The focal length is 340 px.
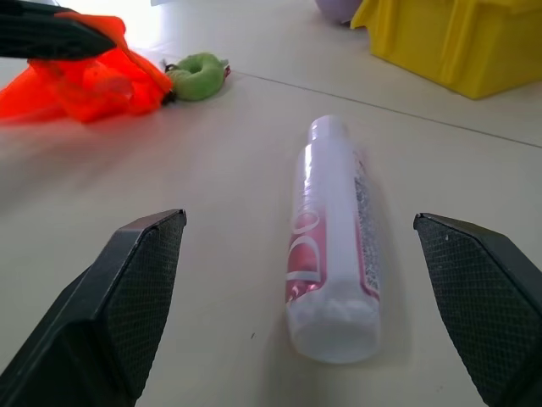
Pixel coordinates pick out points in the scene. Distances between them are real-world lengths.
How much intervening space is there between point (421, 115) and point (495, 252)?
0.225 m

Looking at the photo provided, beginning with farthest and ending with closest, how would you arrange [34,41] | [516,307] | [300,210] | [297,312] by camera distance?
[34,41] → [300,210] → [297,312] → [516,307]

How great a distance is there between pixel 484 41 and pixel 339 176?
0.194 meters

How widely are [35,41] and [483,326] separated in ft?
0.945

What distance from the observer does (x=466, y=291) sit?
0.246 ft

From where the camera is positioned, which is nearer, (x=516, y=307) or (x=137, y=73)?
(x=516, y=307)

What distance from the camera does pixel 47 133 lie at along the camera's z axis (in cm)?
28.5

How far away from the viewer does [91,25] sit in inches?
9.33

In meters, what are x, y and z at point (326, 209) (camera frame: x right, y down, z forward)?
(0.027, 0.003, 0.151)

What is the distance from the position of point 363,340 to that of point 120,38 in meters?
0.265

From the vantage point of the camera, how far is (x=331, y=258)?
12.9 centimetres

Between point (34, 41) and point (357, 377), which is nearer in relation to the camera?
point (357, 377)

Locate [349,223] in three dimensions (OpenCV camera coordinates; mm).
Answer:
(36, 9, 144)

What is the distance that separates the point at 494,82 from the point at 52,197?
0.348 meters

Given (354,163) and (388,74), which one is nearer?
(354,163)

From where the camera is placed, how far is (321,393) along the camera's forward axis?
0.390 ft

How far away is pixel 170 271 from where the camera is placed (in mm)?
88

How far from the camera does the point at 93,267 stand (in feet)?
0.214

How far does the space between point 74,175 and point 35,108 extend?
0.112 meters

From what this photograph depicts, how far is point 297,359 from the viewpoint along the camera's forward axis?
0.424 feet

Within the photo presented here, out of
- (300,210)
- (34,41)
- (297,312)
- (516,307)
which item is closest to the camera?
(516,307)

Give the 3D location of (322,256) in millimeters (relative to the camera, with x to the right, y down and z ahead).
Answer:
(22, 21, 131)

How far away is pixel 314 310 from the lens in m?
0.117
